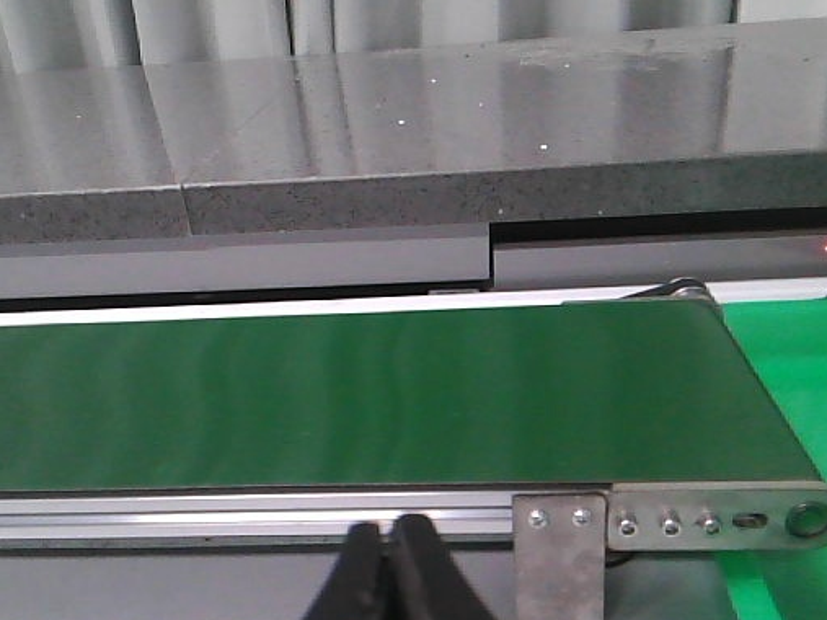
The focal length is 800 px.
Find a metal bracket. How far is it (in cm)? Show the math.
Location: (560, 529)
Edge pixels: (516, 563), (604, 563)
Span in pixels = 604 − 516 = 88 px
True span ≈ 3.3 cm
Depth = focal length × true span / span in pixels = 800 × 3.3 / 88 = 30.0 cm
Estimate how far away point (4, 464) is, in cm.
33.8
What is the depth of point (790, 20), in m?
1.063
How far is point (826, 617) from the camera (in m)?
0.318
